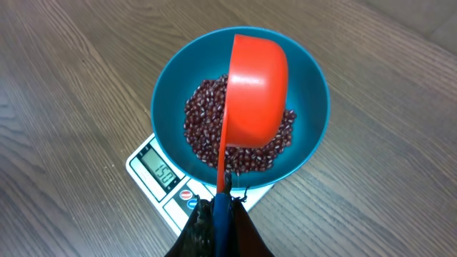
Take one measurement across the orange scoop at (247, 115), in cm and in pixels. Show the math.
True span ≈ 3.5 cm
Opposite edges: (224, 113), (281, 120)
Apparent span = √((281 - 224)² + (120 - 113)²) = 57 px
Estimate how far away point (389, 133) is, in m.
0.29
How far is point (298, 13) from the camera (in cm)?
37.4
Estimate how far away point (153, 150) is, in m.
0.30
